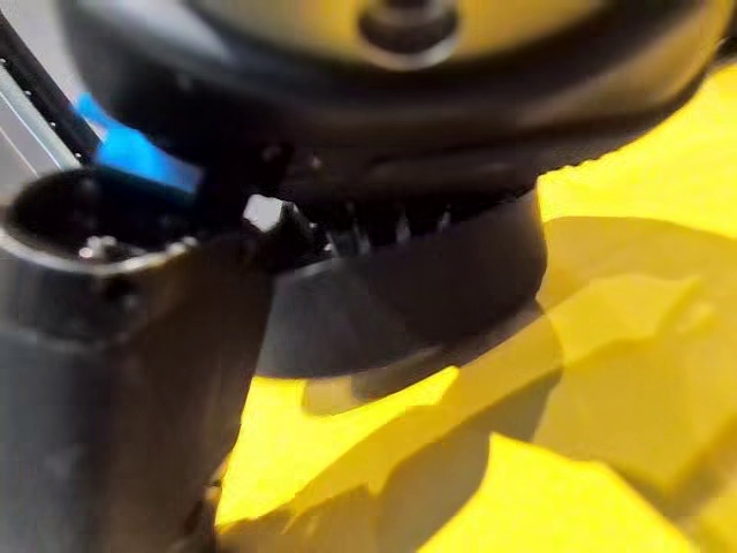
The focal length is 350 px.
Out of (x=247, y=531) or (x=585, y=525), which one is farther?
(x=247, y=531)

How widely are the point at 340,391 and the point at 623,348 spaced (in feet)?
0.313

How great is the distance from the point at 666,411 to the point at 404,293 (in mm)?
70

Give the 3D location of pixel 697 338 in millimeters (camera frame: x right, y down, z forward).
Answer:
(86, 14, 93)

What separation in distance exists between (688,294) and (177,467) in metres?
0.137

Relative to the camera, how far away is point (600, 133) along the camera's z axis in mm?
58

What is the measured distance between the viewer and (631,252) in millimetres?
123

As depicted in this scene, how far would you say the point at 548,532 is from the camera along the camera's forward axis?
0.076 meters

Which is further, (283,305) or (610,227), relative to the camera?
(610,227)

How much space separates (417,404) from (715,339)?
8.5 cm

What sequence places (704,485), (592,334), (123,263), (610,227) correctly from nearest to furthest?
(123,263)
(704,485)
(592,334)
(610,227)

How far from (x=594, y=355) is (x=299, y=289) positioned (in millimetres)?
88

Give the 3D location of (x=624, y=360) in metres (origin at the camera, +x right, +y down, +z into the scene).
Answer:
(0.070, 0.020, 0.098)

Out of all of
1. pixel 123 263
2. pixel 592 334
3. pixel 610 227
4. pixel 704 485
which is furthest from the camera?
pixel 610 227

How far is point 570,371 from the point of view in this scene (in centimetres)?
10.3

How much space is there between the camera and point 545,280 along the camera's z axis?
12.8cm

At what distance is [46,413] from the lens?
0.142 ft

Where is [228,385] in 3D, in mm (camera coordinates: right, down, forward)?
(-28, 18, 65)

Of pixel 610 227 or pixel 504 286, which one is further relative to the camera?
pixel 610 227

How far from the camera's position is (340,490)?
0.110 meters

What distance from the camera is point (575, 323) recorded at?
0.374ft

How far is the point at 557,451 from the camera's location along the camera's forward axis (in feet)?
0.291

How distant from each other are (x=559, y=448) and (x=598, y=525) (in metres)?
0.019
